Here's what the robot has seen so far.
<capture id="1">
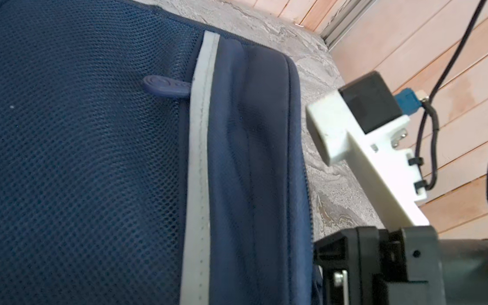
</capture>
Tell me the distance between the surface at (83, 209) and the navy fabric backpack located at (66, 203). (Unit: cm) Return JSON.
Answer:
{"answer_cm": 0.6}
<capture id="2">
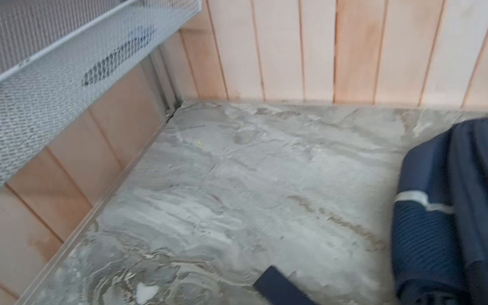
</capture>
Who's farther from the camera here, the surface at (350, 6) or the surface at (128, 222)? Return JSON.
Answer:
{"answer": "surface at (350, 6)"}
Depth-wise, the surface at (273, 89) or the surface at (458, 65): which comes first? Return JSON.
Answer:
{"answer": "surface at (458, 65)"}
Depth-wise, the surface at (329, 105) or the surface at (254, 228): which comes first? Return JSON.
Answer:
{"answer": "surface at (254, 228)"}
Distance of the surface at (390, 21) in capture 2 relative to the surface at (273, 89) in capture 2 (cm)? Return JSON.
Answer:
{"answer_cm": 20.3}
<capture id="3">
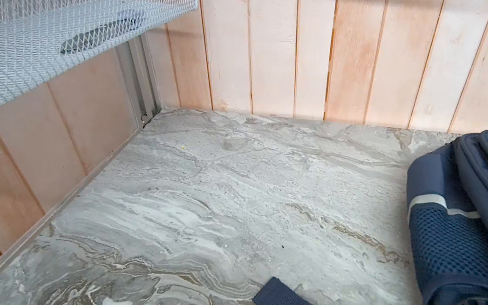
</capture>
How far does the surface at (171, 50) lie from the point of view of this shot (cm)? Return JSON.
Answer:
{"answer_cm": 49.3}
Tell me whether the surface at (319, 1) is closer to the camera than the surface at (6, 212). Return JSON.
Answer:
{"answer": false}
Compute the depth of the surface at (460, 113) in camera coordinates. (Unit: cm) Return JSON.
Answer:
{"answer_cm": 41.4}
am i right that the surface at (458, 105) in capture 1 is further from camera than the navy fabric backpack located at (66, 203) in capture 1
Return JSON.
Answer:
{"answer": true}
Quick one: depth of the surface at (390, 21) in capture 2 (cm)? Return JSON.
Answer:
{"answer_cm": 39.4}
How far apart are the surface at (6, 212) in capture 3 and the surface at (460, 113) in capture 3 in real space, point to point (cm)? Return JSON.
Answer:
{"answer_cm": 58.8}
